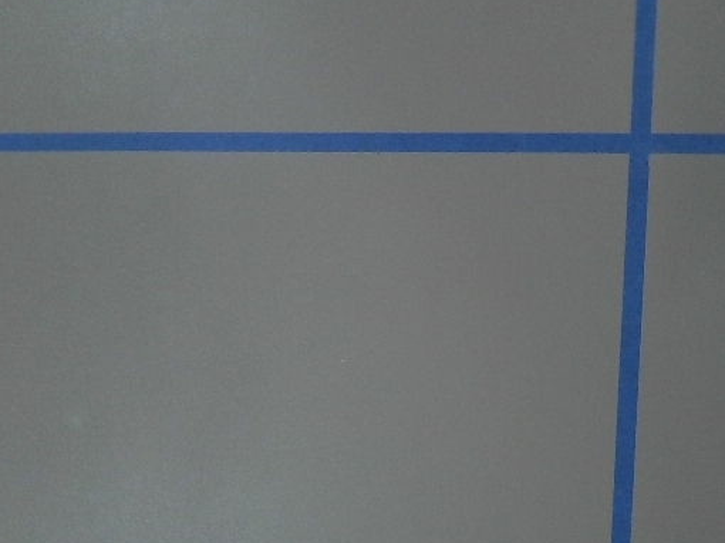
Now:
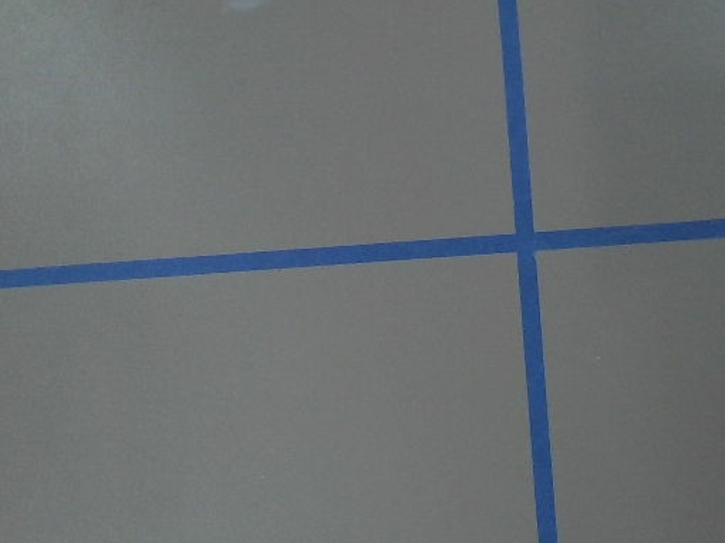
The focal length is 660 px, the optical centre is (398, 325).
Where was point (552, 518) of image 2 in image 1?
[632, 430]
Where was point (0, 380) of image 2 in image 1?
[98, 243]
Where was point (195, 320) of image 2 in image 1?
[290, 199]
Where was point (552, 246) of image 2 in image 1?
[667, 150]
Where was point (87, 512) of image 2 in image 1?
[174, 378]
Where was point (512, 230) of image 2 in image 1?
[627, 130]
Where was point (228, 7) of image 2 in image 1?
out of view
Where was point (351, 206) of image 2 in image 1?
[459, 92]
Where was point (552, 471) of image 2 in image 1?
[638, 383]
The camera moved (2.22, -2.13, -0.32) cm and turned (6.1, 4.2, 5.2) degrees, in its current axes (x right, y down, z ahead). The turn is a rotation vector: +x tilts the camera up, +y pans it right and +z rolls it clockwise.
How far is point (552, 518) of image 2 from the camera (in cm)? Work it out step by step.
Same point in image 1: (632, 430)
Lens distortion: small
Without the rotation = (632, 430) rotated by (-6.1, -4.2, -5.2) degrees = (595, 480)
Disparity in x = 595 - 552 = 43 px
Pixels from centre = 595 - 398 = 197 px
Depth = (focal length × move right - pixels from centre × move ahead) / disparity = (660 × 2.22 - 197 × (-0.32)) / 43 = (1465.2 - (-63.04)) / 43 = 1528.24 / 43 = 35.5 cm
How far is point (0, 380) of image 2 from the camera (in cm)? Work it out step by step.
Same point in image 1: (98, 243)
Lens distortion: small
Without the rotation = (98, 243) rotated by (-6.1, -4.2, -5.2) degrees = (36, 342)
Disparity in y = 342 - 380 = -38 px
Pixels from centre = 342 - 325 = 17 px
Depth = (focal length × move down - pixels from centre × move ahead) / disparity = (660 × (-2.13) - 17 × (-0.32)) / (-38) = (-1405.8 - (-5.44)) / (-38) = -1400.36 / (-38) = 36.9 cm
